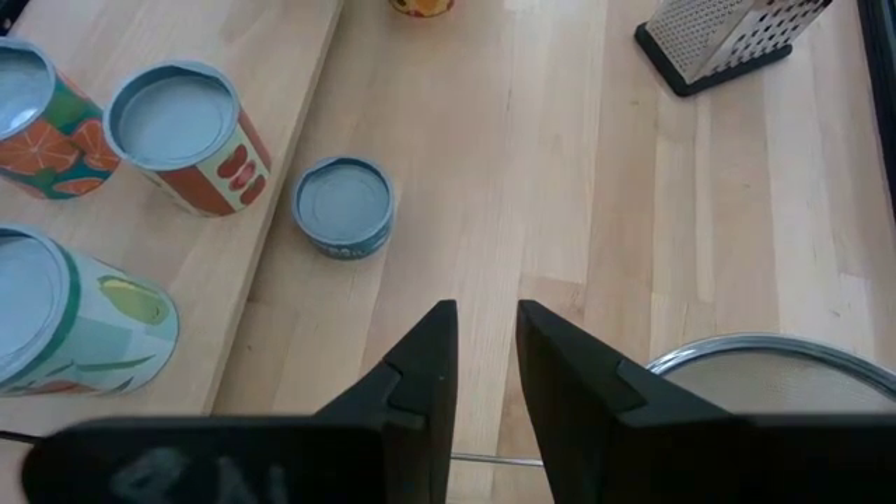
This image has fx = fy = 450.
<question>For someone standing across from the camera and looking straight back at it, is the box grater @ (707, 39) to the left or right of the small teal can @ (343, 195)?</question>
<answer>left</answer>
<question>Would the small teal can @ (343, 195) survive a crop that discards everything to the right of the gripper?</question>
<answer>yes</answer>
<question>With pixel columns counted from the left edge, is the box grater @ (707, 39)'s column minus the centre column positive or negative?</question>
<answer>positive</answer>
